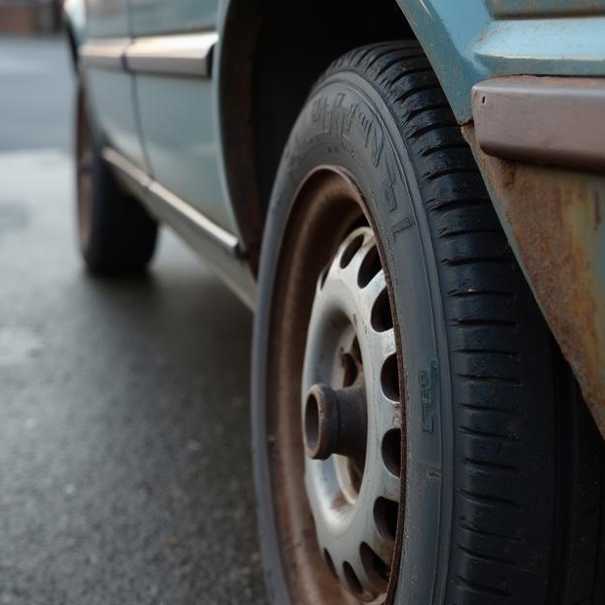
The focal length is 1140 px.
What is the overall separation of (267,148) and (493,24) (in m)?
1.10

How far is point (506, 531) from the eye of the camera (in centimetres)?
122

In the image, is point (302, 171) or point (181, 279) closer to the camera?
point (302, 171)

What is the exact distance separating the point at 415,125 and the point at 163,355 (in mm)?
2536

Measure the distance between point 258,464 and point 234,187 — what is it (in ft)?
1.86

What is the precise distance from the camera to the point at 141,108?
3.14m

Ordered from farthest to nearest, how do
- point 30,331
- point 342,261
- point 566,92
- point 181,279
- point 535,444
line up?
point 181,279, point 30,331, point 342,261, point 535,444, point 566,92

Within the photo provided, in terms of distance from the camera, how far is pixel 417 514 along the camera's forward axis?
4.26 ft

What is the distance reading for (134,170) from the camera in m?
3.55

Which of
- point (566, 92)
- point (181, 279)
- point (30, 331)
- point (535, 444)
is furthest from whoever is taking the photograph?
point (181, 279)

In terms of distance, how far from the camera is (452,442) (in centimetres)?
123

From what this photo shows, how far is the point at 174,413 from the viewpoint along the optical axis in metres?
3.26

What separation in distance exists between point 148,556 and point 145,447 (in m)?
0.64

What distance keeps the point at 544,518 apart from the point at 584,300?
295 mm

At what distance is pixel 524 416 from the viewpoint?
122 cm

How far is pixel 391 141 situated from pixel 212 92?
92 cm

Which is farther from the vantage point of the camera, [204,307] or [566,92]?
[204,307]

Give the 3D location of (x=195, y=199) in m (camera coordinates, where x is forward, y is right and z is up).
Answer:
(2.69, -0.25, 0.24)

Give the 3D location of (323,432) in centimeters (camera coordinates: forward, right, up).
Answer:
(161, 3, -18)

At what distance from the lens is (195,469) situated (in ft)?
9.40

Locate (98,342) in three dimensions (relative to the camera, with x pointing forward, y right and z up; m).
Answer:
(3.98, -0.71, -0.14)

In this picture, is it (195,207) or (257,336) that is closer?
(257,336)

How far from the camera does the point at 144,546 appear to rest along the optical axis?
244 centimetres
